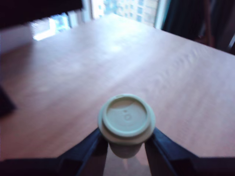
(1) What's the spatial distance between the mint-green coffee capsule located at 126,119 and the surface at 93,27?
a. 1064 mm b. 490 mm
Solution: b.
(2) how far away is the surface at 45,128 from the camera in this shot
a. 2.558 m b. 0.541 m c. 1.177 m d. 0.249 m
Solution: d.
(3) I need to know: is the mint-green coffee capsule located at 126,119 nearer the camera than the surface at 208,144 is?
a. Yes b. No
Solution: a.
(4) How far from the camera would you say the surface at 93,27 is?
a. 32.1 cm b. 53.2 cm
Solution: b.
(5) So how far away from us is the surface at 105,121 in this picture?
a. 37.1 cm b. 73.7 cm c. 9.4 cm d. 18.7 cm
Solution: c.
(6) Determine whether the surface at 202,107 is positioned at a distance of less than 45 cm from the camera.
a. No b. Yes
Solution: b.
